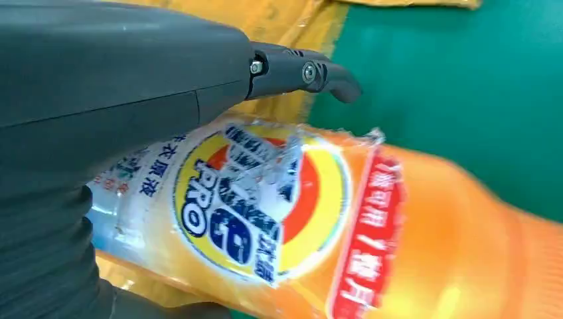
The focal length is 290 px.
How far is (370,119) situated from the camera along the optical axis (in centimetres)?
17.8

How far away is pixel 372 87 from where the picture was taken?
19.0 centimetres

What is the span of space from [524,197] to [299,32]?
0.18 meters

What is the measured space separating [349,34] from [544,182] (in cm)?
15.2

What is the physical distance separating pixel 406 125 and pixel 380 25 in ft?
0.29

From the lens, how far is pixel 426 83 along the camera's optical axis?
182mm

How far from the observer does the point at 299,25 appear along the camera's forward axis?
8.74 inches

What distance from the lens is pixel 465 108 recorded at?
16.8cm

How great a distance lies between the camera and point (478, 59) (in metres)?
0.18

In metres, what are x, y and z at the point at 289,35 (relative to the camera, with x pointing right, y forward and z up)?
(0.002, 0.220, 0.097)

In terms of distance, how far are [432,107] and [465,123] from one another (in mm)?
20

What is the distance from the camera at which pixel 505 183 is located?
14.4cm

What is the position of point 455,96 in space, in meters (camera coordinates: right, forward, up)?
(0.103, 0.172, 0.039)

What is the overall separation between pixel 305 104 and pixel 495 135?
0.369ft

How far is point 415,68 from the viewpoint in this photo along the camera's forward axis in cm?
18.9

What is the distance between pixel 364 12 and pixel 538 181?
163 mm

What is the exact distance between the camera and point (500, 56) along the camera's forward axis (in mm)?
178

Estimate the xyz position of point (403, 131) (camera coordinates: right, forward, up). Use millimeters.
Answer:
(70, 170, 17)
